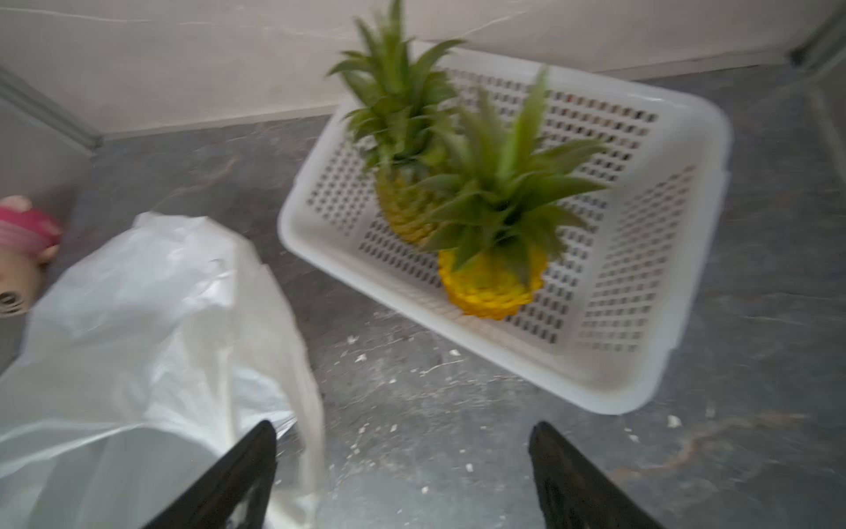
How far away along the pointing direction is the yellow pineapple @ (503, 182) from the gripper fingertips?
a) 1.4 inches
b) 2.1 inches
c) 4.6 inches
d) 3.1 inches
c
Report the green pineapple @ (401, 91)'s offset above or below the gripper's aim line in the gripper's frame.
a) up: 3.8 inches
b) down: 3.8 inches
a
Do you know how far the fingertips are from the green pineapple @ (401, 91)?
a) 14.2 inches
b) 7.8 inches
b
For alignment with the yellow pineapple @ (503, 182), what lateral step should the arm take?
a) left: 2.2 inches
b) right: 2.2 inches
b
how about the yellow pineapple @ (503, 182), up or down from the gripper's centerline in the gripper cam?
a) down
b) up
b
